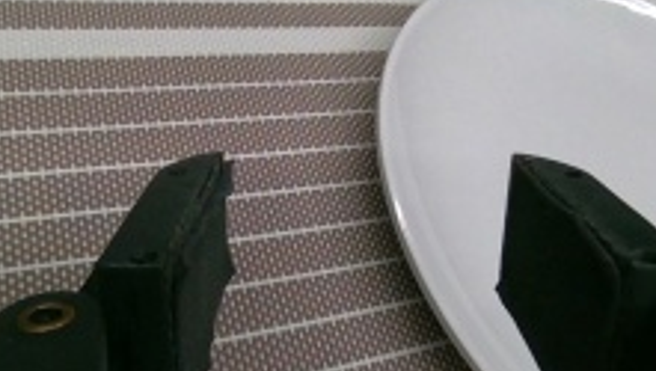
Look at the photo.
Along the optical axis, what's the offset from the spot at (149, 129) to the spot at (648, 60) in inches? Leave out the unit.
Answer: 3.4
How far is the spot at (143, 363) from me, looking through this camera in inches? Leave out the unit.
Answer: 3.0
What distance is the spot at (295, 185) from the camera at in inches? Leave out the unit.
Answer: 7.3
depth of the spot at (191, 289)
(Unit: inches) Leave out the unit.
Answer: 3.2
